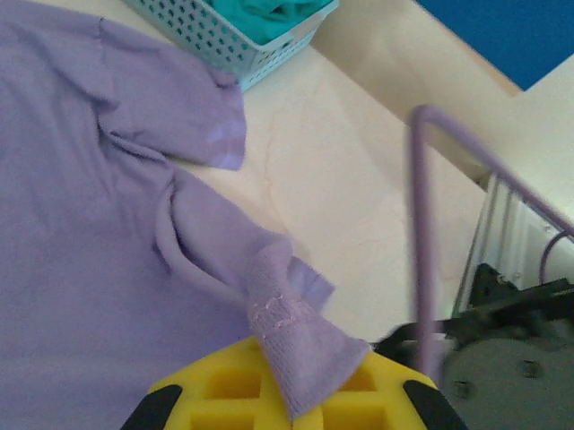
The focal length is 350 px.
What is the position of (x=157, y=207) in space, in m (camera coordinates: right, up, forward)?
(-0.128, 0.007, 0.347)

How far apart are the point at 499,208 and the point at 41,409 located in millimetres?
634

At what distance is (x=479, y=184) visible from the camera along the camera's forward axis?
0.607 m

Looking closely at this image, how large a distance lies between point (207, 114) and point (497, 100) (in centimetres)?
44.1

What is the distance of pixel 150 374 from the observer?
28.0 cm

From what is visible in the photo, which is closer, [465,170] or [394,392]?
[394,392]

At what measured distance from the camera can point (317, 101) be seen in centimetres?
51.7

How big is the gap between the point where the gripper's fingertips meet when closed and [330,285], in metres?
0.290

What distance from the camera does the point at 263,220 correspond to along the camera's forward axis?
390mm

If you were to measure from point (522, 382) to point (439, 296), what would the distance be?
12.72 inches

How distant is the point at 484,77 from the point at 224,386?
0.603 metres

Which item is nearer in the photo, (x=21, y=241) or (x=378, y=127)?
(x=21, y=241)

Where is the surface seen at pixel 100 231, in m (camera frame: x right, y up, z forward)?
(-0.163, -0.015, 0.306)

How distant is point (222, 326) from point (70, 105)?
0.275m

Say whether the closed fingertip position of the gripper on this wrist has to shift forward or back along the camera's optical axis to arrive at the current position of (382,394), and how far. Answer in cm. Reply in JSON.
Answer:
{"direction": "back", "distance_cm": 3.2}

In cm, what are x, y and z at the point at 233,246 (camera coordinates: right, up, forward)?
(-5.4, -3.2, 35.1)

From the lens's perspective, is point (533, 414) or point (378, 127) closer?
point (533, 414)

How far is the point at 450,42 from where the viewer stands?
0.520 metres

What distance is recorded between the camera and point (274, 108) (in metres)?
0.476

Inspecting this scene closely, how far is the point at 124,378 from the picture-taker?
27.3 centimetres

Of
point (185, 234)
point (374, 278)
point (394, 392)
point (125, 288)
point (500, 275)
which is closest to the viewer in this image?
point (394, 392)

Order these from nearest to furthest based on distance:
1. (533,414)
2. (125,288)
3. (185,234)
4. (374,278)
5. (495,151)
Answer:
(533,414), (125,288), (185,234), (374,278), (495,151)

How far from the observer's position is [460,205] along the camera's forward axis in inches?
21.23

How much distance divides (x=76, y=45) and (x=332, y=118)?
330 mm

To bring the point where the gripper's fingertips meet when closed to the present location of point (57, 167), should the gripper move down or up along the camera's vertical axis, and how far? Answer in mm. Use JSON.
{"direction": "up", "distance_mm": 79}

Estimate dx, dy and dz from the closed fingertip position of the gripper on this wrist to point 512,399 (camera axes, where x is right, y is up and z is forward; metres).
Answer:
(0.085, -0.036, 0.040)

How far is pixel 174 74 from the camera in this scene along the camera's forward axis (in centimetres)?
43.1
